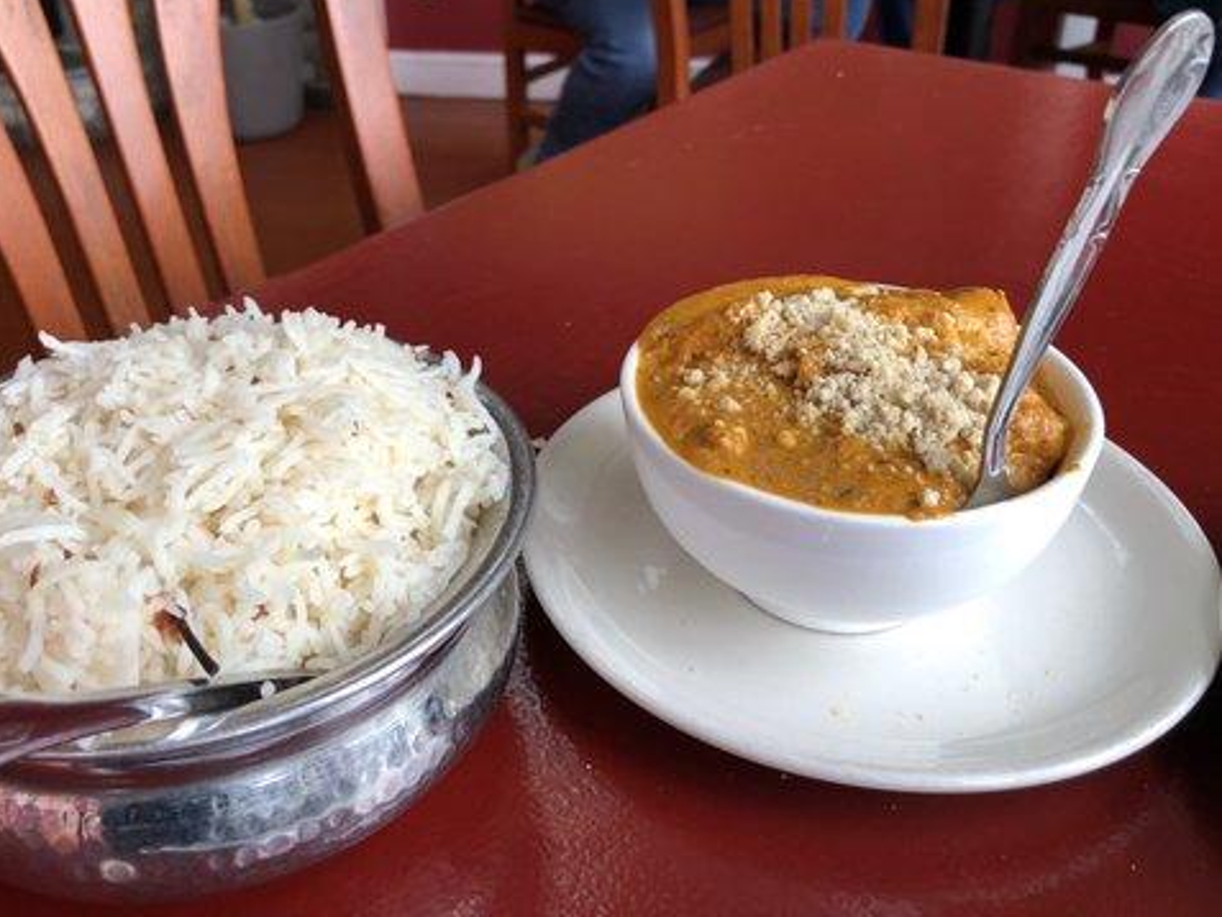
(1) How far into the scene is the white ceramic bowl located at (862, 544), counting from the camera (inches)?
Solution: 18.3 inches
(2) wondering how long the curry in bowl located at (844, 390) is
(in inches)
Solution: 4.4 inches
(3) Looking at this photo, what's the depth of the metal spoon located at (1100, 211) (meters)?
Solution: 0.473 meters
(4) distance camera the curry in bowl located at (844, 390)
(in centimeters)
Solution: 50.2 centimeters
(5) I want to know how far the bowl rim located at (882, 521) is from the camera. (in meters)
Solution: 0.461 meters
